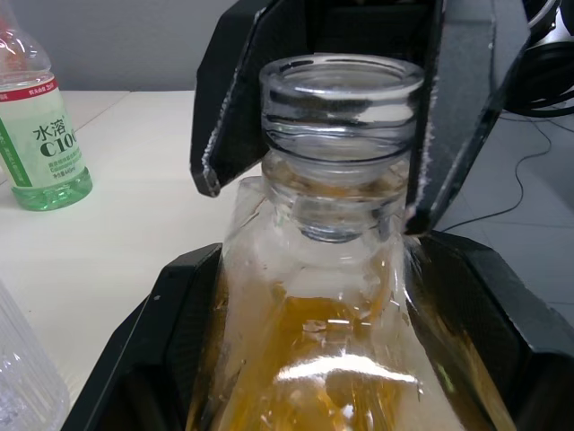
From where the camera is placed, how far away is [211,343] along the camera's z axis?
0.071 m

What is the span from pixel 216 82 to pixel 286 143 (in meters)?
0.020

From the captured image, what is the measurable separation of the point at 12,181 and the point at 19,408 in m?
0.231

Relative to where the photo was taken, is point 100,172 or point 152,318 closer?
point 152,318

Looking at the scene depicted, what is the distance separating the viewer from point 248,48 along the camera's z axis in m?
0.072

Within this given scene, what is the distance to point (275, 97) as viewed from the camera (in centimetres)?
6.2

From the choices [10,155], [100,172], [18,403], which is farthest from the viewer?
[100,172]

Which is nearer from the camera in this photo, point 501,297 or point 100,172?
point 501,297

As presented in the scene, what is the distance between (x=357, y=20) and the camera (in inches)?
3.73

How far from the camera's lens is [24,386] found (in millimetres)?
136

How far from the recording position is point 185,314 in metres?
0.066

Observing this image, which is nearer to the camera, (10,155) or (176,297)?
(176,297)

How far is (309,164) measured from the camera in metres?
0.066

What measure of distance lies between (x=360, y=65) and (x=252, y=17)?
25mm

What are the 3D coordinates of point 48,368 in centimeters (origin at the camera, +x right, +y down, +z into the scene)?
(-10.8, 7.0, 15.8)

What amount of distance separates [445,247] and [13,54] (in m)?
0.326

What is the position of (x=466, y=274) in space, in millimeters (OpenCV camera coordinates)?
(35, 12, 69)

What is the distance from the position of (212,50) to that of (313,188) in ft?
0.118

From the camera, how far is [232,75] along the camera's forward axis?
6.9cm

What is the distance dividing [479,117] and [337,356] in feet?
0.169

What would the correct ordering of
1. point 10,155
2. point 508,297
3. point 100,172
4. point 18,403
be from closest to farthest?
point 508,297 → point 18,403 → point 10,155 → point 100,172

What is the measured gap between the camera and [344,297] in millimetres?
77

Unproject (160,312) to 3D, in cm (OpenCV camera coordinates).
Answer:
(-2.3, 1.8, 6.5)
